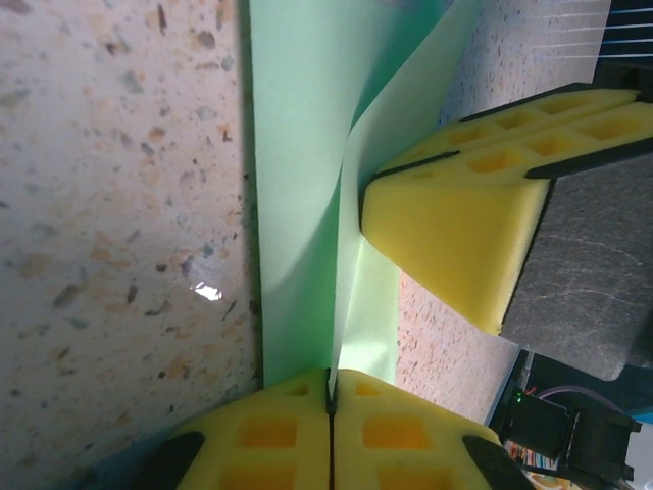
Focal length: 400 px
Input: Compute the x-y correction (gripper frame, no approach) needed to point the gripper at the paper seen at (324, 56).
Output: The gripper should go 0.2 cm to the left and 7.0 cm up.
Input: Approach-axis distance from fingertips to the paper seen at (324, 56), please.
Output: The paper seen at (324, 56) is 1.3 cm ahead.
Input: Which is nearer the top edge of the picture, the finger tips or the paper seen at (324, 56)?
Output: The paper seen at (324, 56) is nearer the top of the picture than the finger tips.
